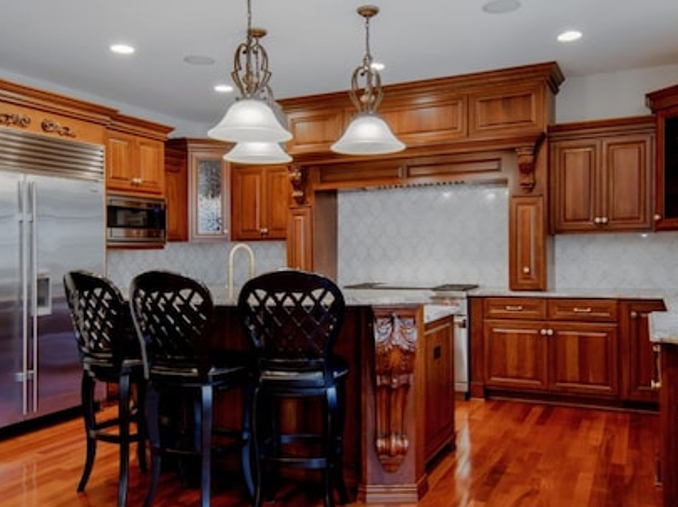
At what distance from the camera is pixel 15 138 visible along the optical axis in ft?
13.7

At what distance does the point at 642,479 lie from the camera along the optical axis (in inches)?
123

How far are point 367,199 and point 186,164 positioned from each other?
185cm

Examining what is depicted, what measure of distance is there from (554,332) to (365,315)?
2.27m

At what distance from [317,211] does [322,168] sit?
0.40m

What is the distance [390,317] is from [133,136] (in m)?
3.45

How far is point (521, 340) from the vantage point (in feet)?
15.6

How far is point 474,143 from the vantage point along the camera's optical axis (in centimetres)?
492

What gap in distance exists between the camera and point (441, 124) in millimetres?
5060

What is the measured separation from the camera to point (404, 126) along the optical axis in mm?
5204

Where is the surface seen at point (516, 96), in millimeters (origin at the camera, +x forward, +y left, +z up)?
(4805, -1375, 1216)

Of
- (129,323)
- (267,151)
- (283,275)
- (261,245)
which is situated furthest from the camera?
(261,245)

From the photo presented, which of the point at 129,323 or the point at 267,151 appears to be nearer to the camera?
the point at 129,323

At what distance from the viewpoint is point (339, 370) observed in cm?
273

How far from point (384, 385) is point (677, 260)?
316cm

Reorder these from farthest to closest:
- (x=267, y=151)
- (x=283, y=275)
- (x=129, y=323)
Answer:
(x=267, y=151) > (x=129, y=323) > (x=283, y=275)

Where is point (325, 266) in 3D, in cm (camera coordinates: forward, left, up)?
(591, 12, -13)

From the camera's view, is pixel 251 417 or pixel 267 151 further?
pixel 267 151

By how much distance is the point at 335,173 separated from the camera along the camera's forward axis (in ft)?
18.4

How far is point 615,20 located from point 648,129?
111cm

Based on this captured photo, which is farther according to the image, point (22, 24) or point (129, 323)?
point (22, 24)

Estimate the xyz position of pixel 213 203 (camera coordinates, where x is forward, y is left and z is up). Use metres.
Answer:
(6.38, 1.27, 0.51)

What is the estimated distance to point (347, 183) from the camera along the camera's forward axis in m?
5.54
